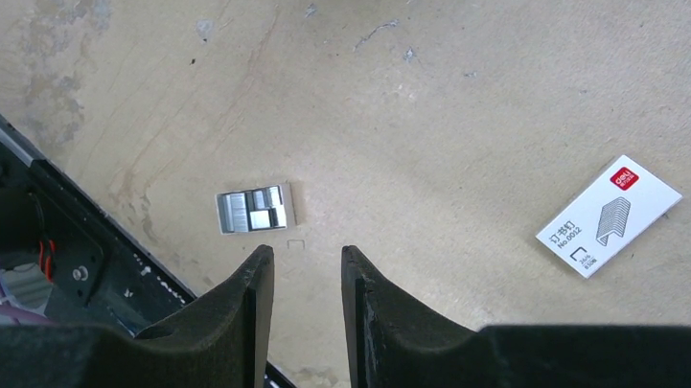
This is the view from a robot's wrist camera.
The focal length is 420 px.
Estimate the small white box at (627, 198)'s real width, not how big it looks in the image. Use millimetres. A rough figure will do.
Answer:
30mm
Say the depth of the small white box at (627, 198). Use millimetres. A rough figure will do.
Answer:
191mm
